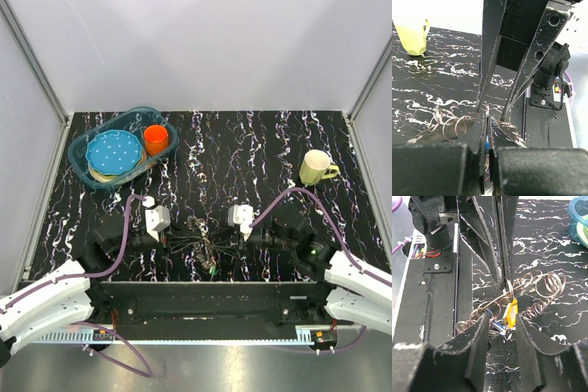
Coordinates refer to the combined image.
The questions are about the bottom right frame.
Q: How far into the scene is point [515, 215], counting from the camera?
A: About 12.5 cm.
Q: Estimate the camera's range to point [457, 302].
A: That's 39.4 cm.
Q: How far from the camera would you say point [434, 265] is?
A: Roughly 42.6 cm.
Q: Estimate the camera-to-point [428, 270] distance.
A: Roughly 41.9 cm.
